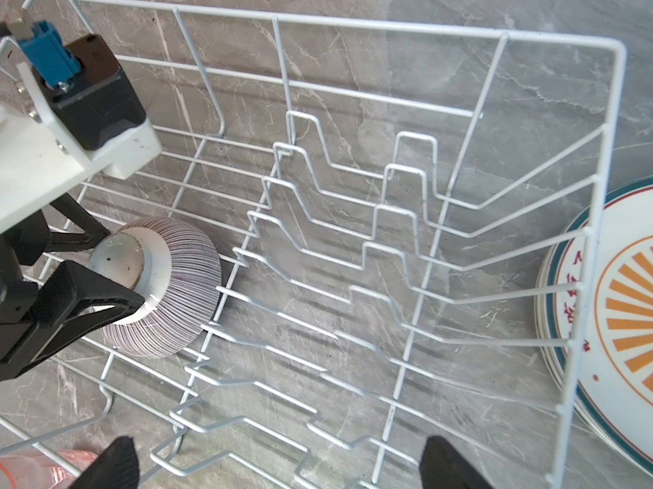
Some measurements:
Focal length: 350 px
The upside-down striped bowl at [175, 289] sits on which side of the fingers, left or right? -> left
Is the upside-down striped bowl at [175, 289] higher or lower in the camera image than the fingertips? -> higher
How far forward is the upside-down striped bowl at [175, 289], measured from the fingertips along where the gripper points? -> 0.162 m
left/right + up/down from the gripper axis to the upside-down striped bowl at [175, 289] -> 0.079 m to the left / 0.051 m down
